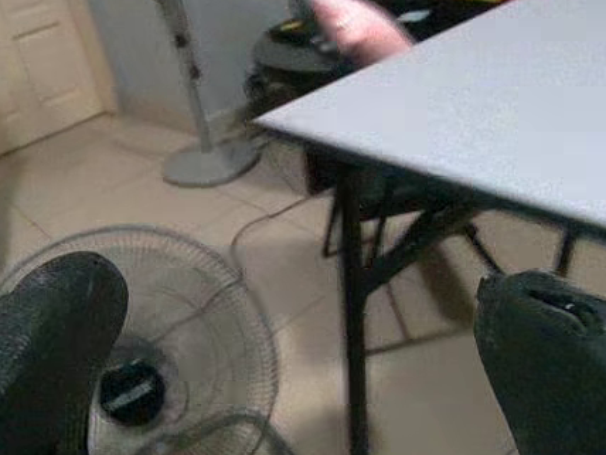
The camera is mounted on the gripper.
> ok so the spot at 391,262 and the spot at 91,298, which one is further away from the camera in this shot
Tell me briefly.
The spot at 391,262 is more distant.
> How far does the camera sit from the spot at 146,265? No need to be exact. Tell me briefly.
81 centimetres or so.
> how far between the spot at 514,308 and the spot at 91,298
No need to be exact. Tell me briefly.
The distance is about 6 centimetres.
